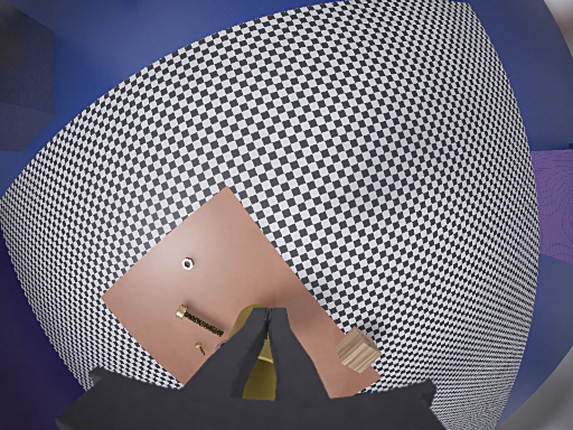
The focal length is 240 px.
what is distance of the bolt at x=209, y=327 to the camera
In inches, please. roughly 10.8 inches
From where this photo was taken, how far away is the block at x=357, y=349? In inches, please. roughly 10.2 inches
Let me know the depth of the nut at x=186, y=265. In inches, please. roughly 10.7 inches
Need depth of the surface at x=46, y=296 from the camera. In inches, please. roughly 10.7 inches
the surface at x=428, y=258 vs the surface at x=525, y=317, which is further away the surface at x=525, y=317
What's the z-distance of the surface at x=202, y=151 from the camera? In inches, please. roughly 10.2 inches
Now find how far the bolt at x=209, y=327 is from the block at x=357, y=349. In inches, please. roughly 7.4 inches
